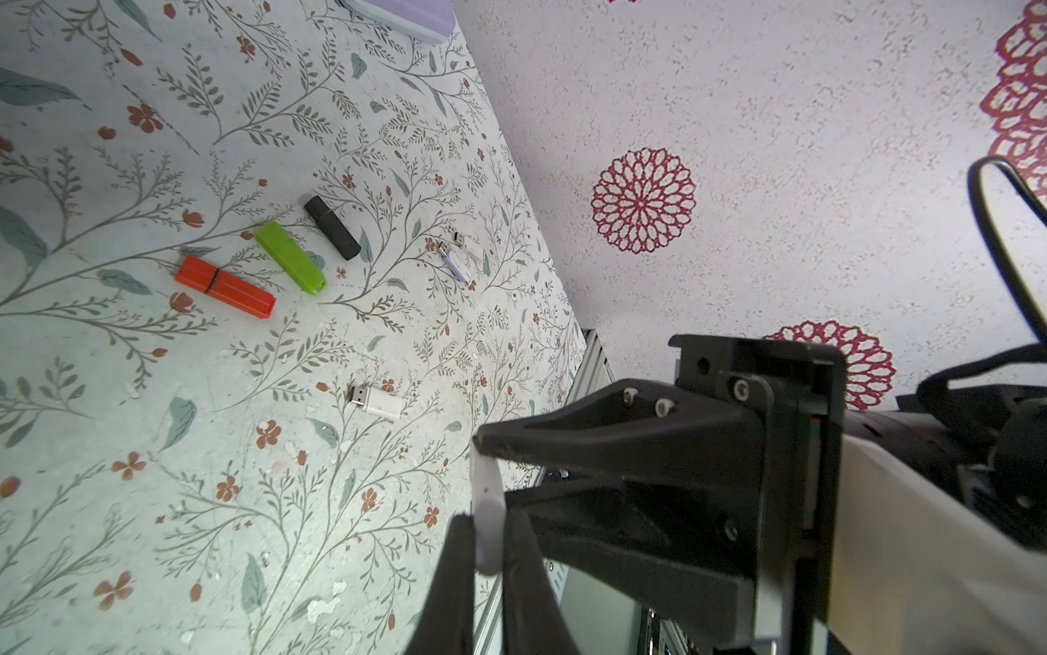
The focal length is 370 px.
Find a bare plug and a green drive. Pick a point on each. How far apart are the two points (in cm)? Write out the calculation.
Bare plug: pixel (377, 402), depth ≈ 30.8 cm
Green drive: pixel (290, 258), depth ≈ 26.9 cm
Difference across the image ≈ 11.7 cm
Depth difference = 30.8 - 26.9 = 3.9 cm
Distance = sqrt(difference across the image^2 + depth difference^2) = sqrt(11.7^2 + 3.9^2) = 12.3 cm
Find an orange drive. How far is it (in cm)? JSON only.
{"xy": [226, 287], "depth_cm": 23.6}
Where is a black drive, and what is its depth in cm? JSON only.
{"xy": [331, 226], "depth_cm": 30.1}
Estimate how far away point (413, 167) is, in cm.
40.3
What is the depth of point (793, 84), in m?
0.51
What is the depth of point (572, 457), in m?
0.11
